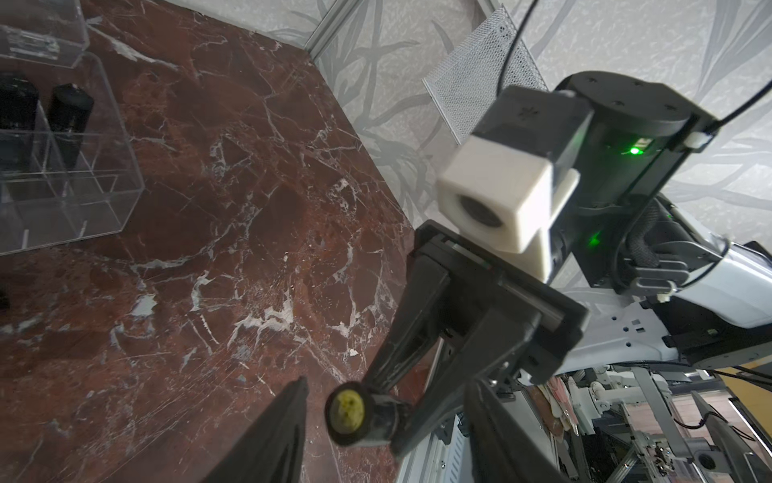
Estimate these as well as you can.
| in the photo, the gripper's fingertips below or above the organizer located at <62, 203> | below |
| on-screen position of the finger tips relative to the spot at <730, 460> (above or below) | above |
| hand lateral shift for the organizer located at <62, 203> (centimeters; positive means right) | -27 |
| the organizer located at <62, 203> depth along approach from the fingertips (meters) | 0.15 |
